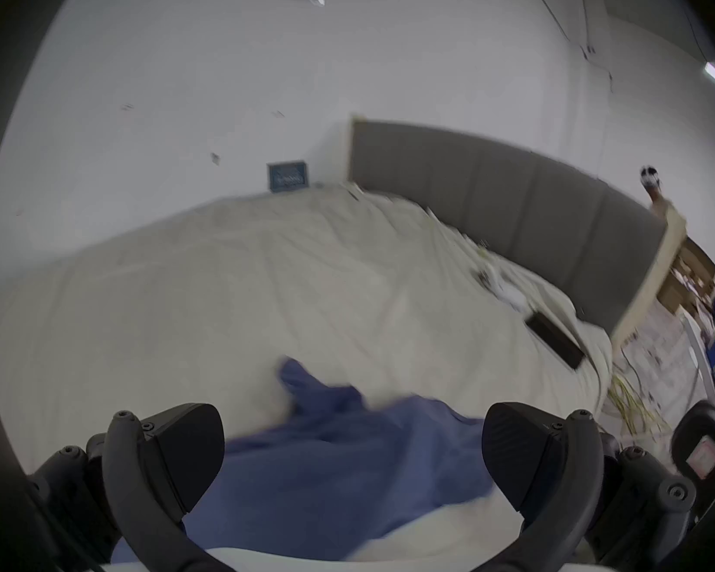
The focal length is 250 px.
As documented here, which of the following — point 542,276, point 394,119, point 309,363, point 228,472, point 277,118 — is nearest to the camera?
point 228,472

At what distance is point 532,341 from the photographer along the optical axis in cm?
37.6

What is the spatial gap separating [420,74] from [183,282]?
1.488 meters

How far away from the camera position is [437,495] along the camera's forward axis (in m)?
0.184

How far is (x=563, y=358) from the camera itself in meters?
0.342

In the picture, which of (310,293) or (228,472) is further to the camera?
(310,293)

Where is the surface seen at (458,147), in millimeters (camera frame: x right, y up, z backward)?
(276, 376, -568)

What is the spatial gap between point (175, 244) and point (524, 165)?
0.893 meters

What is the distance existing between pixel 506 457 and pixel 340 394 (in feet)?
0.753

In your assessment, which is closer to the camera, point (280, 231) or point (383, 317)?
point (383, 317)

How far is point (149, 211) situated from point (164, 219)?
0.119m

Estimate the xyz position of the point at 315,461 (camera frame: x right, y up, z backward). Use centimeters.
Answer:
(-4.1, -17.4, -20.1)

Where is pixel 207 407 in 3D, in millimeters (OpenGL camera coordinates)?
(-55, -45, -73)

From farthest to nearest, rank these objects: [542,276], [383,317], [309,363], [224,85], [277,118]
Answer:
[277,118] → [224,85] → [542,276] → [383,317] → [309,363]

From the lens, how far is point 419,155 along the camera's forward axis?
27.22 inches

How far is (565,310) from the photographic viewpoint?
15.59 inches

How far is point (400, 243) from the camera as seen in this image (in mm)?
594

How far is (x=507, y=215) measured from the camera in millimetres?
511

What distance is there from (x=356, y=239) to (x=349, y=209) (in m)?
0.206

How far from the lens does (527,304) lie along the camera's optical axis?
44.1 centimetres

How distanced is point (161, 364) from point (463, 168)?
2.554 feet

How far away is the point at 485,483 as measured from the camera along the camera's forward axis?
0.616 feet

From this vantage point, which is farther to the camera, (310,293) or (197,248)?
(197,248)
